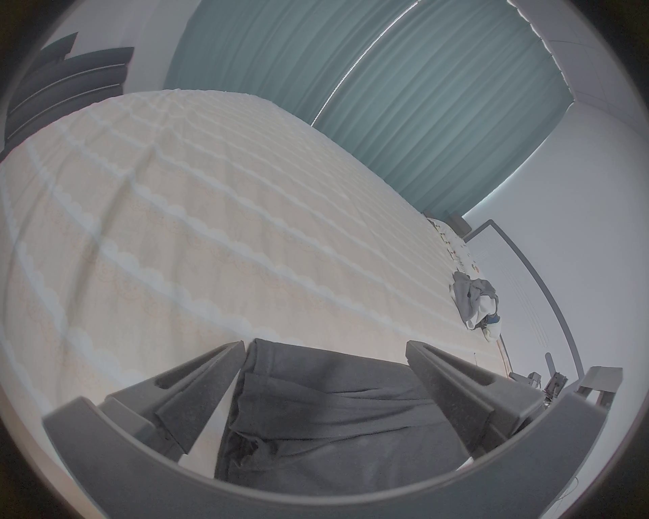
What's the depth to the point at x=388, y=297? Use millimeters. 290 mm
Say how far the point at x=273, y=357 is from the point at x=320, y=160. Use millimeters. 576 mm
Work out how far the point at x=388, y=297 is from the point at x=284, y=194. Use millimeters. 252 mm
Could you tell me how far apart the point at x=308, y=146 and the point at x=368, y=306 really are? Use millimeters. 591 mm
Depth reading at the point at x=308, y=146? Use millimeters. 568 mm
